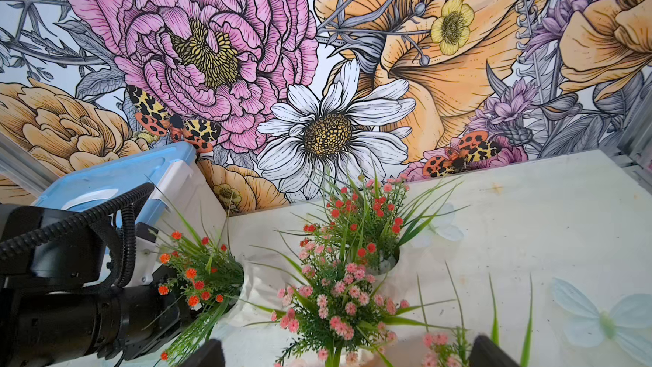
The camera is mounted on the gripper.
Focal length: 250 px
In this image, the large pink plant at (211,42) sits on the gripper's left.
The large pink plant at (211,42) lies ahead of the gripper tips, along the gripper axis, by thirty-seven centimetres.
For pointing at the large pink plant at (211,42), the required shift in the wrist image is up.
